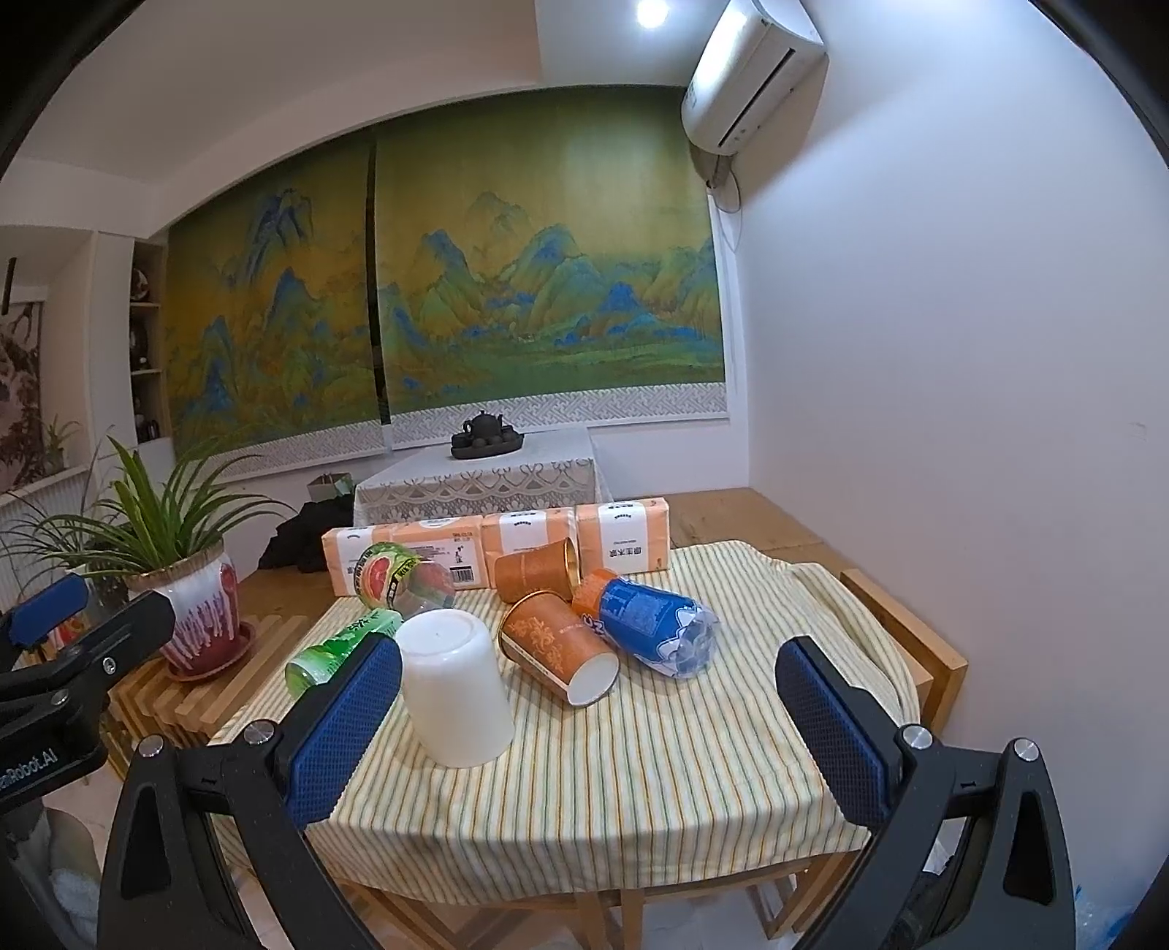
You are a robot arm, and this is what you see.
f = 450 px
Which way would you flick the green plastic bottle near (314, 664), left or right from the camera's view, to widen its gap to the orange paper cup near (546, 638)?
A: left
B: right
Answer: A
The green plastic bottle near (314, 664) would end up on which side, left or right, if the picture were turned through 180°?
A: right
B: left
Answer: A
